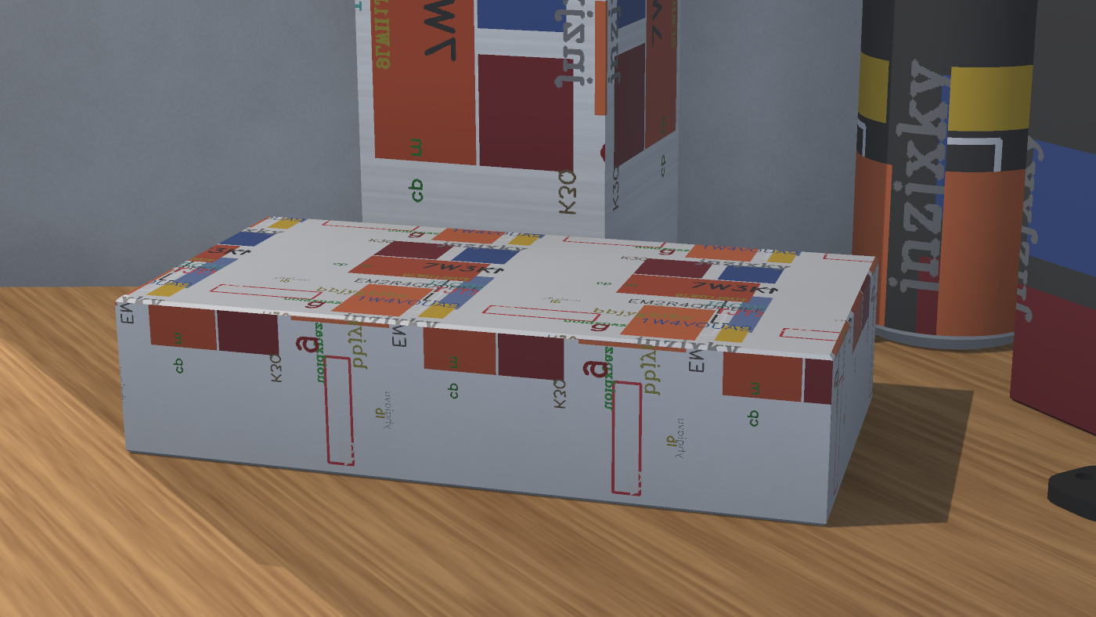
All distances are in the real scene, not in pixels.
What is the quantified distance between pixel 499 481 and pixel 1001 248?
0.166m

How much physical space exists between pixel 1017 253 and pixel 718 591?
0.587 feet

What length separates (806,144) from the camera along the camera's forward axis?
0.547m

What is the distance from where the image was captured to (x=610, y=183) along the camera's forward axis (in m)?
0.467

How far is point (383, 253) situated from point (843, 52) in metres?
0.166

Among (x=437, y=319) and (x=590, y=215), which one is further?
(x=590, y=215)

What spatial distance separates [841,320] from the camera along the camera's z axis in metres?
0.396

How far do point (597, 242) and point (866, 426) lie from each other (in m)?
0.081

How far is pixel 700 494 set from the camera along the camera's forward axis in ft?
1.273

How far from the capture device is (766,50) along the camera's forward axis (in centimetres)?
53.9

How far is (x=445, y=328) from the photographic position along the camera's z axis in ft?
1.292

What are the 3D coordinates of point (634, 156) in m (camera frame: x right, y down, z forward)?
(0.023, -0.040, 0.484)

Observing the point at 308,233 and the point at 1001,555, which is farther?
the point at 308,233

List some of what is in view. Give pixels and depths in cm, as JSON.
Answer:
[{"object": "box", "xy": [510, 363], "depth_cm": 39.2}]

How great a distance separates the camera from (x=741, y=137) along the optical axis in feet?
1.793

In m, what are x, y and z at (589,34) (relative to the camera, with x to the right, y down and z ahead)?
(0.010, -0.068, 0.454)

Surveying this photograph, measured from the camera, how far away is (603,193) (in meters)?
0.464

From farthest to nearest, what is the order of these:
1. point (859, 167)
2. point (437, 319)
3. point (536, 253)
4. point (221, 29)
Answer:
point (221, 29)
point (859, 167)
point (536, 253)
point (437, 319)
